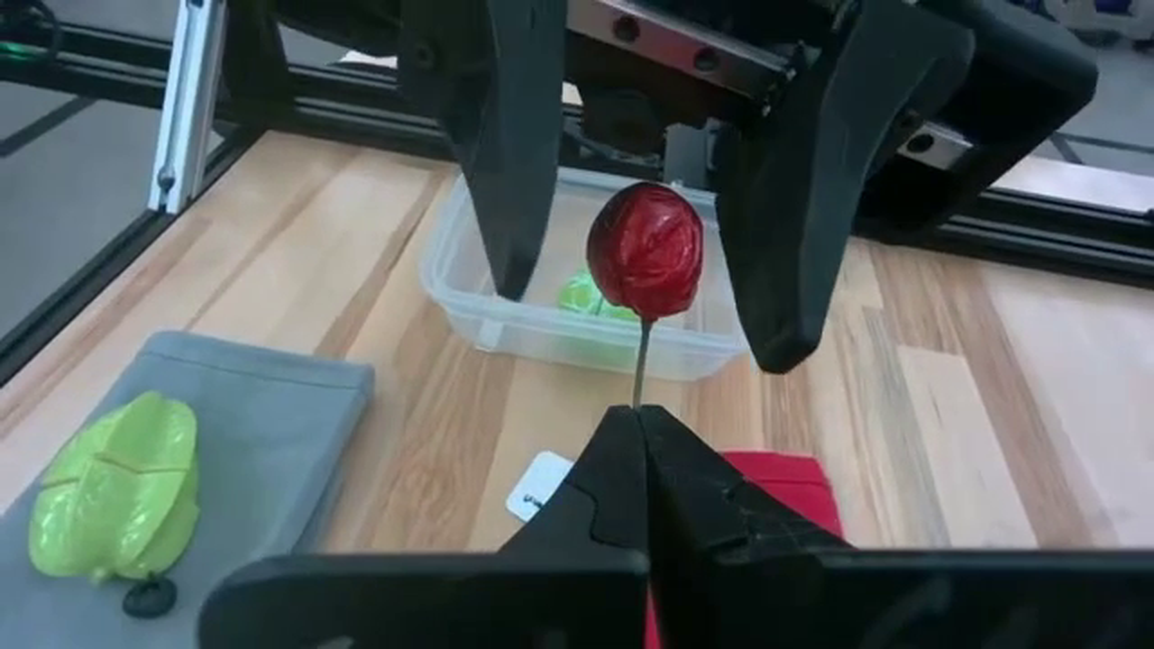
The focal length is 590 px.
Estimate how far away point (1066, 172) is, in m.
0.517
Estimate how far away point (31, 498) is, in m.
0.232
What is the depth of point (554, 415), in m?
0.296
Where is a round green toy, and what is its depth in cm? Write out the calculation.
Pixel: (114, 512)
Edge pixels: (113, 411), (113, 575)
Size in the image = 575 − 411 = 164 px
Real size ≈ 6.2 cm
Depth = focal length × real size ÷ size in the image = 590 × 6.2 ÷ 164 = 22.3 cm
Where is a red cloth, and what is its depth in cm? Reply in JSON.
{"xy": [787, 475], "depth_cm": 26.7}
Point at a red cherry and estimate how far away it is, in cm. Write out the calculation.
Pixel: (642, 251)
Edge pixels: (644, 182), (644, 319)
Size in the image = 319 − 182 = 137 px
Real size ≈ 2.4 cm
Depth = focal length × real size ÷ size in the image = 590 × 2.4 ÷ 137 = 10.3 cm
